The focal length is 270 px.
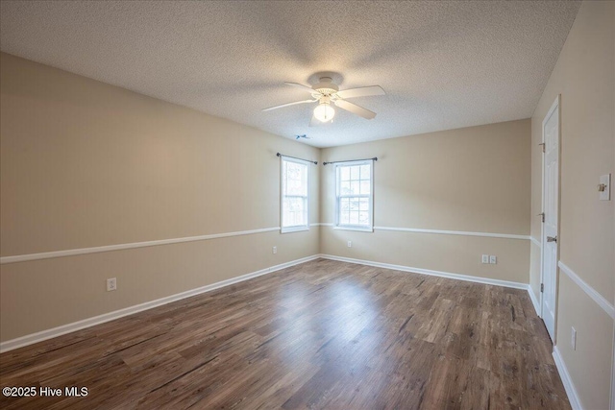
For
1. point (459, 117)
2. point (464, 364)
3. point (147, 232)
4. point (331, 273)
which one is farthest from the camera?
point (331, 273)

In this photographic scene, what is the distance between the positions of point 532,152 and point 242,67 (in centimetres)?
397

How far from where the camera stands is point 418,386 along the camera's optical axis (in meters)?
1.89

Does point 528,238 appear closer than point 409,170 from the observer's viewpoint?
Yes

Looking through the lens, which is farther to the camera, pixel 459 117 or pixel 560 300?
pixel 459 117

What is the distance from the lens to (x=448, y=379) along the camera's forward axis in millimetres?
1958

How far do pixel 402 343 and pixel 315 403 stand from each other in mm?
1080

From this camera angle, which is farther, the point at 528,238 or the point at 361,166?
the point at 361,166

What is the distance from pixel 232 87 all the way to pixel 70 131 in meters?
1.60

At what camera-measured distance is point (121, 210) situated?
3.00 meters

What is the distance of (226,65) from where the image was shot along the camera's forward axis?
2463 millimetres

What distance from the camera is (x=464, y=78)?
2680 millimetres

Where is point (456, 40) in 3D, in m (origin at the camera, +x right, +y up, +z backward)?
(1.13, 1.24, -2.06)

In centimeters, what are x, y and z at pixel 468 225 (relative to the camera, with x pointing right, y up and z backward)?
(260, -33, -441)

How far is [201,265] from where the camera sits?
3.78 m

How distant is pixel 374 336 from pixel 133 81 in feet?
11.5

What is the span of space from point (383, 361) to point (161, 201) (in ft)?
9.73

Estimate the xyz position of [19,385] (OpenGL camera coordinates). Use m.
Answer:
(-1.99, -1.25, -1.89)

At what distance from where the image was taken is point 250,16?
182cm

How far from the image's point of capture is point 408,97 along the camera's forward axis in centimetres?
316

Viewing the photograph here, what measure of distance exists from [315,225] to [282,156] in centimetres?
176

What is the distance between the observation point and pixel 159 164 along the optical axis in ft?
10.9

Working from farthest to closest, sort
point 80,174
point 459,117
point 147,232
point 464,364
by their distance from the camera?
1. point 459,117
2. point 147,232
3. point 80,174
4. point 464,364
